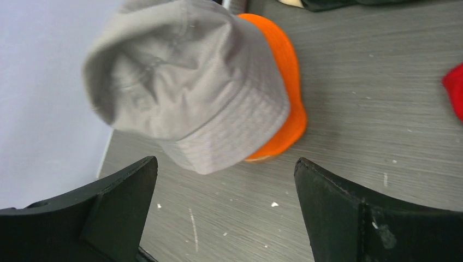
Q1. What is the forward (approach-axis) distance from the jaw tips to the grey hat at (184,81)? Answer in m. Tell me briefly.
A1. 0.089 m from the fingertips.

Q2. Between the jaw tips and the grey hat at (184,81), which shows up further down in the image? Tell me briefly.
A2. In the image, the jaw tips appear further down.

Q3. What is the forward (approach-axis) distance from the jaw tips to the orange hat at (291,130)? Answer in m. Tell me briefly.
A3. 0.104 m from the fingertips.

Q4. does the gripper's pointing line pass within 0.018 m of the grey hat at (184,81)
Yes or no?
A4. no

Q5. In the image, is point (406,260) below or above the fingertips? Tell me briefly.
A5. In the image, point (406,260) is below the fingertips.

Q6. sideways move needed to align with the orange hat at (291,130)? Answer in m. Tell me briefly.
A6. 0.080 m right, more or less.

